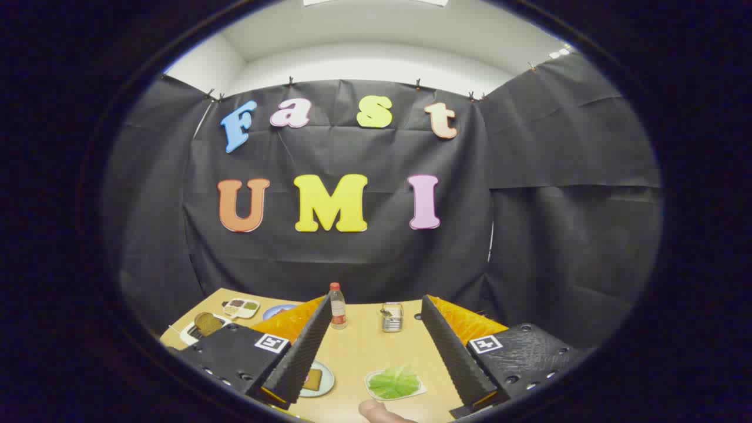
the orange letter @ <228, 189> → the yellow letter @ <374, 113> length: 921 mm
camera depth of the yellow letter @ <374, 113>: 880 mm
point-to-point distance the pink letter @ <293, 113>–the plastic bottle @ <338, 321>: 1144 mm
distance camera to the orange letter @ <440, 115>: 917 mm
